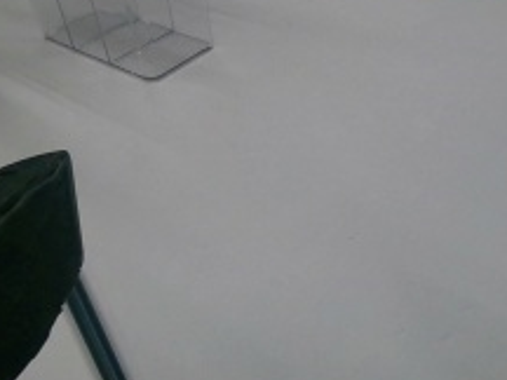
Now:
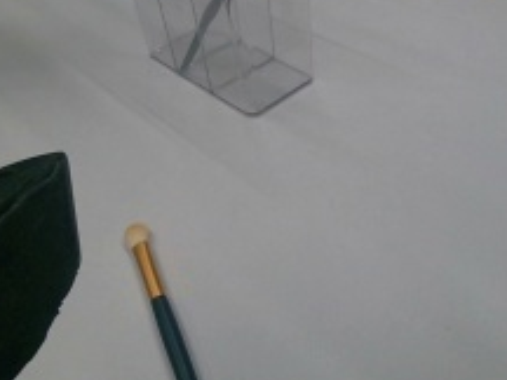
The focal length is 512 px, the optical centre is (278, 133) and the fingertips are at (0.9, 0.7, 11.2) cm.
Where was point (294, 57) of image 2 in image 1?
[193, 29]
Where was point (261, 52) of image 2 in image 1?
[159, 27]
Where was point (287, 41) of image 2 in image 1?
[185, 17]
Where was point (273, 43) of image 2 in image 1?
[171, 20]
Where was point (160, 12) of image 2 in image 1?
out of view
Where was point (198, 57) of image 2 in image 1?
[95, 36]
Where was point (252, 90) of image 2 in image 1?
[151, 58]
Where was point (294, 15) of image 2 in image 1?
out of view
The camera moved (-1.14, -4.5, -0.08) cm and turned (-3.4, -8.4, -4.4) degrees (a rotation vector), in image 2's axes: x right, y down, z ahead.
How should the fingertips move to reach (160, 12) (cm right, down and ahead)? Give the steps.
In image 1: out of view, so can't triangulate
Depth by eye ≈ 34.2 cm
Right of the camera = (x - centre x) · depth / focal length = (160 - 278) · 34.2 / 512 = -7.9 cm
Down from the camera = (y - centre y) · depth / focal length = (12 - 133) · 34.2 / 512 = -8.1 cm
Offset = (right, down, depth) - fingertips = (-7.9, -8.1, 34.2) - (0.9, 0.7, 11.2) = (-8.8, -8.8, 23.0) cm
Between the fingers? no
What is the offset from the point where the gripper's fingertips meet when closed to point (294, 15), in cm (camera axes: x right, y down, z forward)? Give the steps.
In image 1: out of view, so can't triangulate
Depth by eye ≈ 30.9 cm
Right of the camera = (x - centre x) · depth / focal length = (294 - 278) · 30.9 / 512 = 1.0 cm
Down from the camera = (y - centre y) · depth / focal length = (15 - 133) · 30.9 / 512 = -7.1 cm
Offset = (right, down, depth) - fingertips = (1.0, -7.1, 30.9) - (0.9, 0.7, 11.2) = (0.1, -7.8, 19.7) cm
Between the fingers? no
